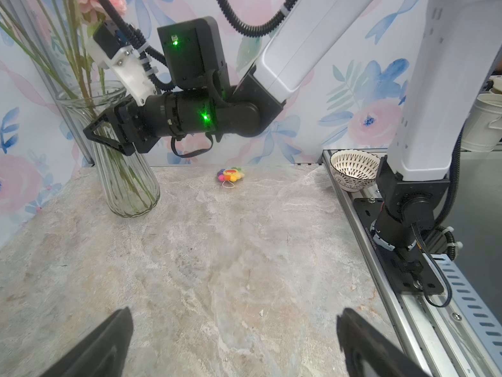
Q1. How far must I translate sideways so my jaws align with the vase seen at 131,187? (Unit: cm)
A1. left: 19.9

Q2. Along the approach direction, how far is the vase seen at 131,187 past the fingertips? (Unit: cm) Just the number.
A2. 33.1

